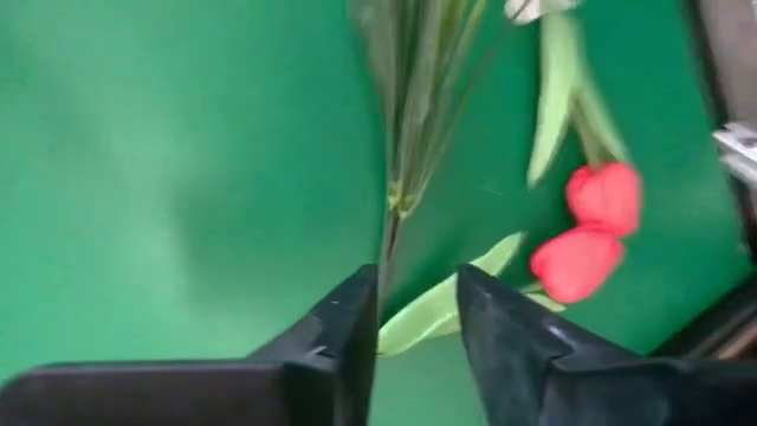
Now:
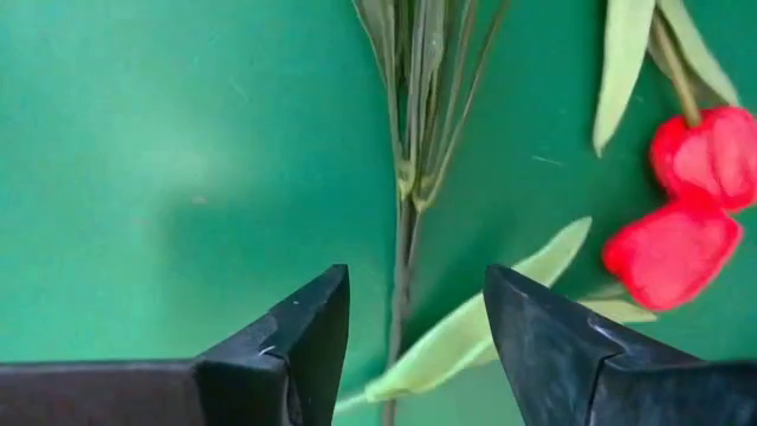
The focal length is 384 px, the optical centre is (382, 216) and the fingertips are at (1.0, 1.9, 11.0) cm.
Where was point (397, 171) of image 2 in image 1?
[388, 188]
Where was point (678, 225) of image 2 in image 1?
[581, 242]
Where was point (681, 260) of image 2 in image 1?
[582, 268]
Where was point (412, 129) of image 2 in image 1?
[402, 159]
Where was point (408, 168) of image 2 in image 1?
[397, 187]
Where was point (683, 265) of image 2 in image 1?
[583, 271]
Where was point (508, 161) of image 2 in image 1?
[466, 188]
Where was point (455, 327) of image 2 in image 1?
[424, 304]
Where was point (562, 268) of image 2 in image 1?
[500, 267]
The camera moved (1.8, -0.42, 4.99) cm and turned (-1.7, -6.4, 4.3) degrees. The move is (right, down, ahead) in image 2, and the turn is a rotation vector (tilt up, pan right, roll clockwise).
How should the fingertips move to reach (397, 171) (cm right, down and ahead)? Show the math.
In image 1: (388, 188)
Lens distortion: small
Corrected for the turn = (388, 188) rotated by (1.7, 6.4, -4.3) degrees = (429, 174)
Shift in x = 429 − 397 = 32 px
Pixels from centre = 429 − 382 = 47 px
Depth = (focal length × move right − pixels from centre × move ahead) ÷ shift = (384 × 1.8 − 47 × 4.99) ÷ 32 = (691.2 − 234.53) ÷ 32 = 456.67 ÷ 32 = 14.3 cm
Right of the camera = (x − centre x) × depth ÷ focal length = (397 − 382) × 14.3 ÷ 384 = 0.6 cm
Down from the camera = (y − centre y) × depth ÷ focal length = (171 − 216) × 14.3 ÷ 384 = -1.7 cm
Offset = (right, down, depth) − fingertips = (0.6, -1.7, 14.3) − (1.0, 1.9, 11.0) = (-0.4, -3.6, 3.3) cm
Between the fingers? no
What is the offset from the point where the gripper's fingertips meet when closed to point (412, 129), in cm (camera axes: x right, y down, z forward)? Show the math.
In image 1: (402, 159)
Lens distortion: small
Corrected for the turn = (402, 159) rotated by (1.7, 6.4, -4.3) degrees = (441, 144)
Shift in x = 441 − 412 = 29 px
Pixels from centre = 441 − 382 = 59 px
Depth = (focal length × move right − pixels from centre × move ahead) ÷ shift = (384 × 1.8 − 59 × 4.99) ÷ 29 = (691.2 − 294.41) ÷ 29 = 396.79 ÷ 29 = 13.7 cm
Right of the camera = (x − centre x) × depth ÷ focal length = (412 − 382) × 13.7 ÷ 384 = 1.1 cm
Down from the camera = (y − centre y) × depth ÷ focal length = (129 − 216) × 13.7 ÷ 384 = -3.1 cm
Offset = (right, down, depth) − fingertips = (1.1, -3.1, 13.7) − (1.0, 1.9, 11.0) = (0.1, -5.0, 2.7) cm
Between the fingers? no
